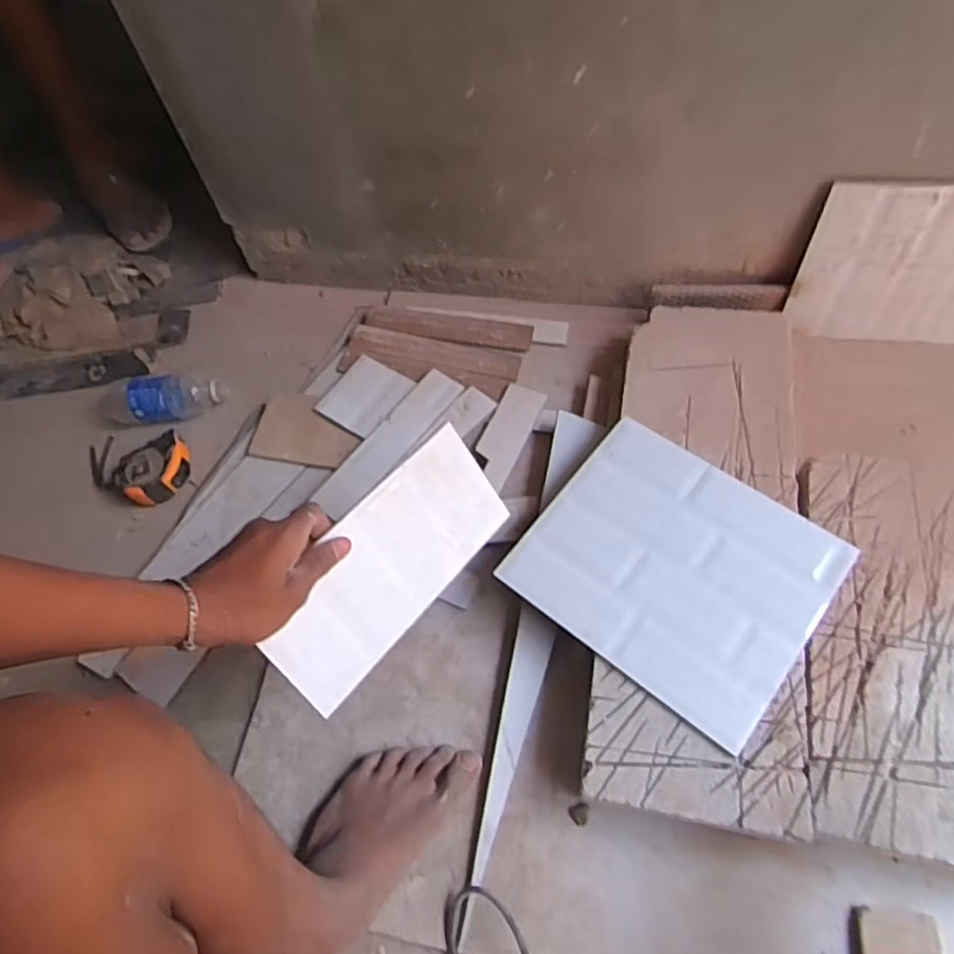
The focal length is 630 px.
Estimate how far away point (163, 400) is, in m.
0.854
